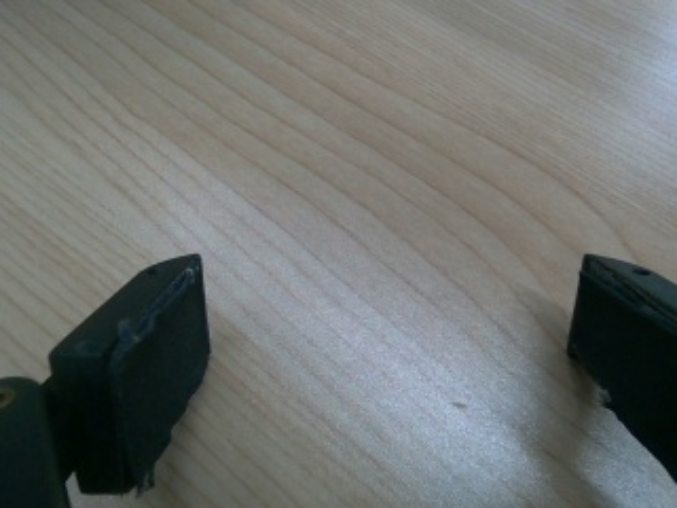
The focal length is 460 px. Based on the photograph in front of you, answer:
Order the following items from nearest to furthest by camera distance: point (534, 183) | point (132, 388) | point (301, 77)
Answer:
point (132, 388), point (534, 183), point (301, 77)

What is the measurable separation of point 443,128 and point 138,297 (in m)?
0.097

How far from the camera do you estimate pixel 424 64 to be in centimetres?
14.6

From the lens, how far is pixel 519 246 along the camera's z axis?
114 mm

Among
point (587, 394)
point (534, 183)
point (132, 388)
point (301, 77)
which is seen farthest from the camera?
point (301, 77)

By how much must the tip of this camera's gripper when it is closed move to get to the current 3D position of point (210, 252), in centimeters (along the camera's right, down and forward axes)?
(-4.3, -0.7, 0.4)

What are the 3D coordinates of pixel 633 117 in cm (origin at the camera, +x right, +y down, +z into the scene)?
(8.8, -4.1, 13.4)

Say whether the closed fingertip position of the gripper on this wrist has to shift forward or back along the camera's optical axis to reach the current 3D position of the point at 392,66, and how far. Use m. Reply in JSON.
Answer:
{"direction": "forward", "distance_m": 0.034}

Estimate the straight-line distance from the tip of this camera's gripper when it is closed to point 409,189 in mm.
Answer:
27

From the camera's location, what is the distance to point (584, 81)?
0.141m

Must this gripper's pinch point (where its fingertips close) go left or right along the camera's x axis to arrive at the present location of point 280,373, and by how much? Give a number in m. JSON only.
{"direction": "left", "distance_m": 0.024}

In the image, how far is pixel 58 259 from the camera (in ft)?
0.380

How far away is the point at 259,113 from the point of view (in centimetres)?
13.8

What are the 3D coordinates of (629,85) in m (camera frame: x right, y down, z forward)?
(0.091, -0.052, 0.140)

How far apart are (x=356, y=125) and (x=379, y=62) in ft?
0.092

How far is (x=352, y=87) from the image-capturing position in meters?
0.142

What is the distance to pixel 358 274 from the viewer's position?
0.112 meters

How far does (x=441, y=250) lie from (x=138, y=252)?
0.249ft

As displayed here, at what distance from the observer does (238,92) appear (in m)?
0.142

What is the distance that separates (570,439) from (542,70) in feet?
0.362

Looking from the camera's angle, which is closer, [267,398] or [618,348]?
[618,348]

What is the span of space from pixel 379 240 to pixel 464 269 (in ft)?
0.072

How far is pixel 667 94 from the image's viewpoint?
0.452 ft

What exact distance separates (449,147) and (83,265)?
4.00 inches

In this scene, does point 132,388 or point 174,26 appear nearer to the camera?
point 132,388

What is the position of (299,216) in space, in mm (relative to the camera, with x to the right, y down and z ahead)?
(-10, -10, 120)
